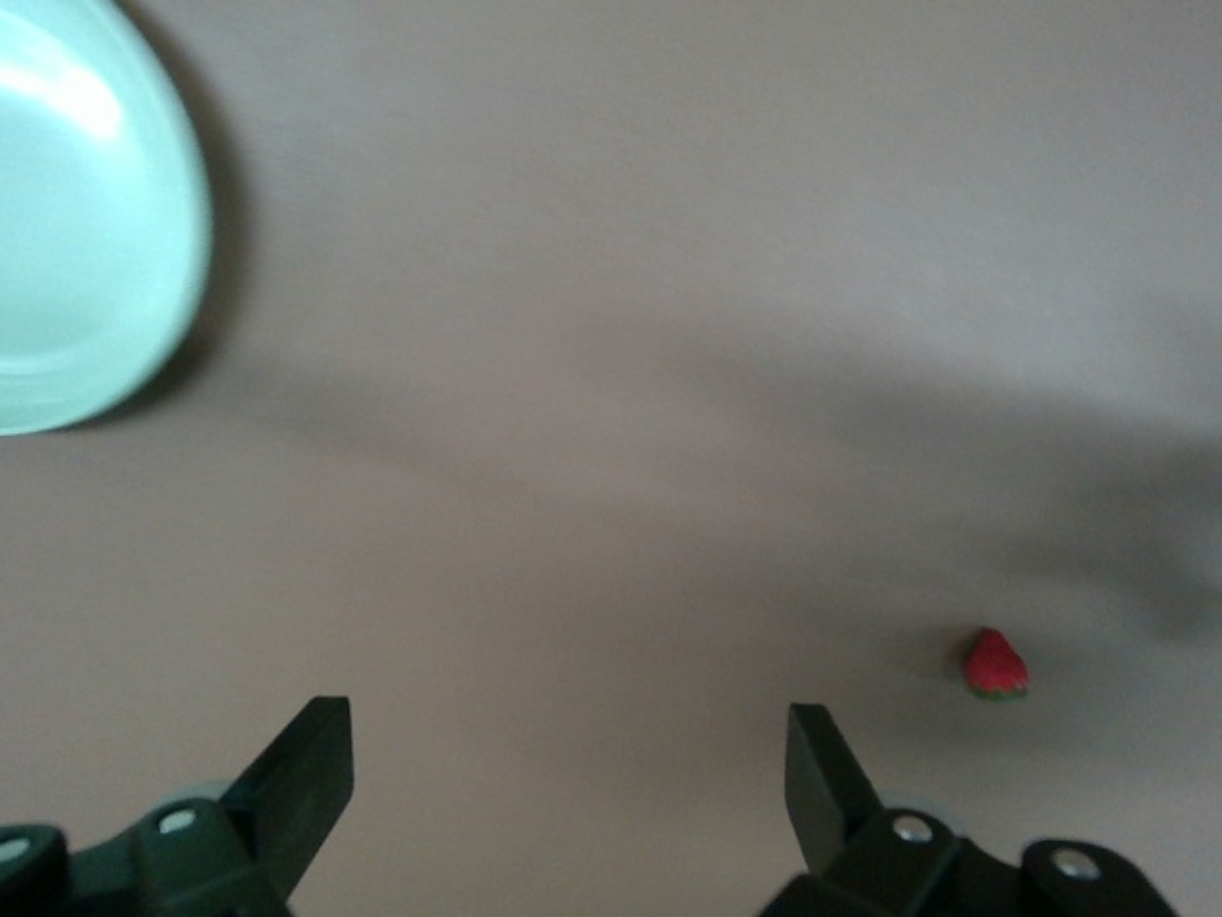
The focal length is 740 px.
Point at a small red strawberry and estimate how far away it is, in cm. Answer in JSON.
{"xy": [995, 669], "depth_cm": 38.3}
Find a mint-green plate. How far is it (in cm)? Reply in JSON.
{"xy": [104, 186], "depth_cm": 30.1}
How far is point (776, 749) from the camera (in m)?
0.42
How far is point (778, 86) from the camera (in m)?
0.32
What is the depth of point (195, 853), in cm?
9.9
